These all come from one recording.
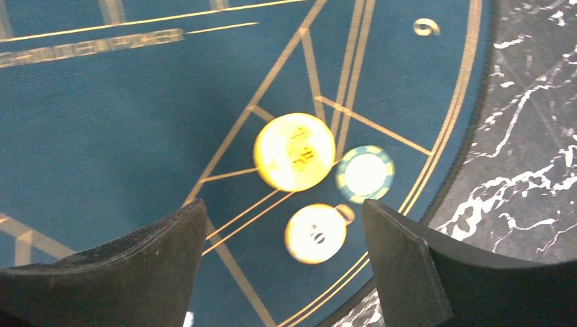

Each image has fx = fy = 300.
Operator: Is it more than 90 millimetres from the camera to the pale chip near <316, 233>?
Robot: yep
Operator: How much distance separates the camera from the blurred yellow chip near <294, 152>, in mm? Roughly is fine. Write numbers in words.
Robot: one hundred ninety-one millimetres
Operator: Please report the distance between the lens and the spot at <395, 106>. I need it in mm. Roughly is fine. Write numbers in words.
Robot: two hundred four millimetres
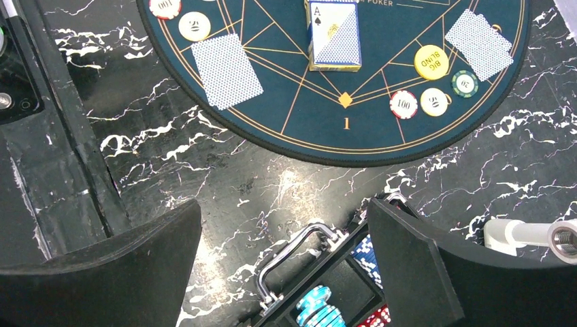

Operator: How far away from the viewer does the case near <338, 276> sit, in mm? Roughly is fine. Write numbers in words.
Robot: three hundred sixty-seven millimetres
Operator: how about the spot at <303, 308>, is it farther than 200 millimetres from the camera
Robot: yep
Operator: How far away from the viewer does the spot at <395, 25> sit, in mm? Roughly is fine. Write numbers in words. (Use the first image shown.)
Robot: one hundred ninety-eight millimetres
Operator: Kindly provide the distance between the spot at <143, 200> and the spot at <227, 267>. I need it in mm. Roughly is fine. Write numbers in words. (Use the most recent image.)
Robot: one hundred thirty-one millimetres
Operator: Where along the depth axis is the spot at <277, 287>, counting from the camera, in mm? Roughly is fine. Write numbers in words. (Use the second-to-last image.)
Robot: two hundred five millimetres
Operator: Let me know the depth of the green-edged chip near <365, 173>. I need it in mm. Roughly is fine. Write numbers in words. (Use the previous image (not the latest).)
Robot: two hundred four millimetres
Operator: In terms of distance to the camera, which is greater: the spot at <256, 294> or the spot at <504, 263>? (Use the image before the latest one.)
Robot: the spot at <256, 294>
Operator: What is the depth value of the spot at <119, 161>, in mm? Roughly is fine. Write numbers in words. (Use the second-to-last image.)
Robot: one hundred eighty-two millimetres
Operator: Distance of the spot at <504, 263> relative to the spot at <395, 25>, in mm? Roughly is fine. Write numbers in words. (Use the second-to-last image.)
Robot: one hundred seventy-eight millimetres
